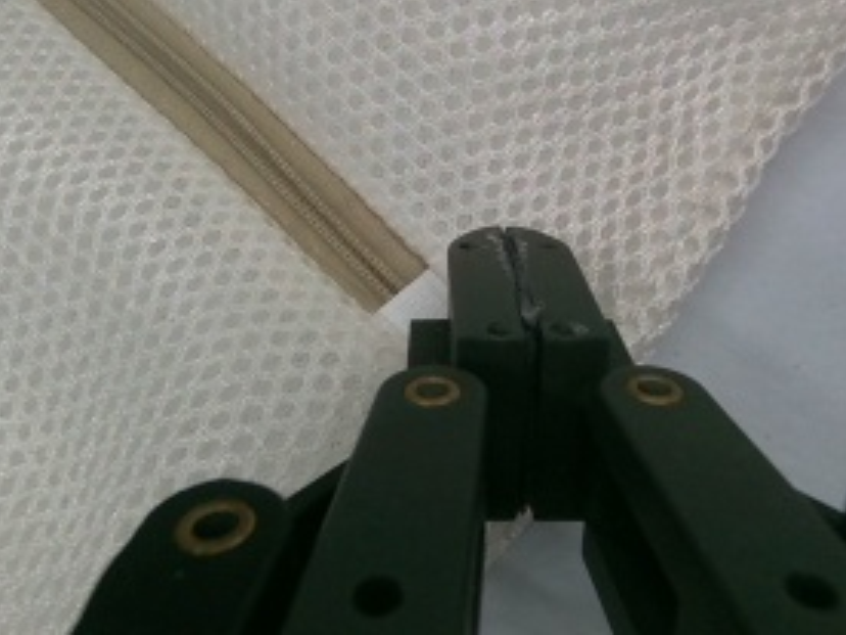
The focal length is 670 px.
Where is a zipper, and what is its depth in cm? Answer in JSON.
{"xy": [197, 99], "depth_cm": 11.9}
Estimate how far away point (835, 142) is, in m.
0.122
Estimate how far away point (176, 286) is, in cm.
10.0
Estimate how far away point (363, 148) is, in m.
0.106
